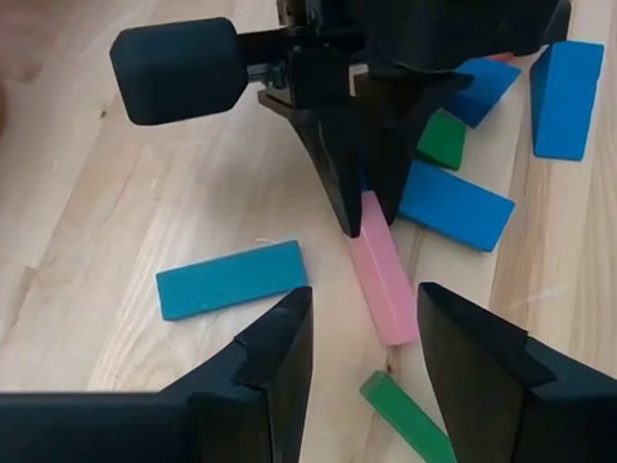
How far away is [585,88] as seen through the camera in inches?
9.09

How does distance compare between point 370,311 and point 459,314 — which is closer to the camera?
point 459,314

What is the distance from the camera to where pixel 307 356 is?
0.300ft

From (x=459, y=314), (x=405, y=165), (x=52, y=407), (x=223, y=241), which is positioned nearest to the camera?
(x=52, y=407)

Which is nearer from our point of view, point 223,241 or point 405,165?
point 405,165

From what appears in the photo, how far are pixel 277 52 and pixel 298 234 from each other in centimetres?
9.5

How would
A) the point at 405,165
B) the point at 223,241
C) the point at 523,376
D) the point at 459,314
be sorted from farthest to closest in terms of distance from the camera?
the point at 223,241, the point at 405,165, the point at 459,314, the point at 523,376

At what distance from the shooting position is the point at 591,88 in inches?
9.09

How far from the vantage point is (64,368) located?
0.679 feet

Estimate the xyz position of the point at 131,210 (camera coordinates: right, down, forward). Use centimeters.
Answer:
(-9.5, -1.1, 22.6)

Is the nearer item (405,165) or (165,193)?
(405,165)

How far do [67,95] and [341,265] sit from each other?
183mm

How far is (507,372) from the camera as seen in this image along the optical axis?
0.199 feet

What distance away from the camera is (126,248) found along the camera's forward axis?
0.727ft

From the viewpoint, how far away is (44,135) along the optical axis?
0.235 meters

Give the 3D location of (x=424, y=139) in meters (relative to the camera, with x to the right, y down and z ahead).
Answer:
(0.065, -0.052, 0.232)

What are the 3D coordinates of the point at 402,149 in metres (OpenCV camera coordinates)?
(0.044, -0.038, 0.193)

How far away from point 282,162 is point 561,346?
0.181 m

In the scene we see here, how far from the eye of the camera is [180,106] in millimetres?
144

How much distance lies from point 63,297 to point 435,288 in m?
0.194

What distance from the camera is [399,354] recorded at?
0.697ft

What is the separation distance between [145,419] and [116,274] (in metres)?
0.201

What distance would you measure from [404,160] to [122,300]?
0.518 feet
